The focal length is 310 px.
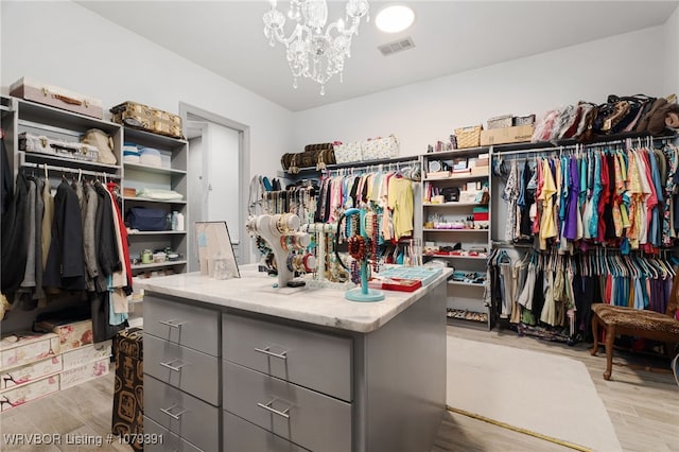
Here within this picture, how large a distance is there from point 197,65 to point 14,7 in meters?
1.60

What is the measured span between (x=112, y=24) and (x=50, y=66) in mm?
746

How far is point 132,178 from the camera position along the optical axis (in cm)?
320

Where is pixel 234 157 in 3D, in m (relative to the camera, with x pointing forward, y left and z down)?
(4.93, 1.65, -1.08)

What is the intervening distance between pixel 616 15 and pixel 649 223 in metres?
1.93

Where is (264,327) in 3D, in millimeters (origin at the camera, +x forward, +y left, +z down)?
(1141, 273, 370)

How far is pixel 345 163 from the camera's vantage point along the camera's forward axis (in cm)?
448

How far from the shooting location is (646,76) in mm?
3111

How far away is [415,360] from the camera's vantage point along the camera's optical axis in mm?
1378

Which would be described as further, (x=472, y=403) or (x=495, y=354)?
(x=495, y=354)

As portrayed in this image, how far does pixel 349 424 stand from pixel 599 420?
6.38 ft

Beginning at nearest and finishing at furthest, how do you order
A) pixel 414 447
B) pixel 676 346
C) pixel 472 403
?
pixel 414 447 → pixel 472 403 → pixel 676 346

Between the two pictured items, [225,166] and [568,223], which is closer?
[568,223]

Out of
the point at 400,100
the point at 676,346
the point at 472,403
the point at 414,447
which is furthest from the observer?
the point at 400,100

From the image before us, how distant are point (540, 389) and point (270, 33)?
13.1 ft

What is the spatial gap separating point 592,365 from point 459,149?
2.46 meters

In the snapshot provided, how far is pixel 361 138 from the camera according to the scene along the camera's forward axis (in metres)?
4.75

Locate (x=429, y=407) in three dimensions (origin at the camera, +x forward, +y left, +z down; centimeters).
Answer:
(160, -46, 93)

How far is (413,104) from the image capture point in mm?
4309

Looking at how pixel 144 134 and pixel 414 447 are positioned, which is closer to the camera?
pixel 414 447

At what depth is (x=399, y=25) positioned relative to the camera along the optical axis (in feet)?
9.63

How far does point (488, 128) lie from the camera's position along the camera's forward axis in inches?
143

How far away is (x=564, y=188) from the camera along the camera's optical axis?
3076 mm
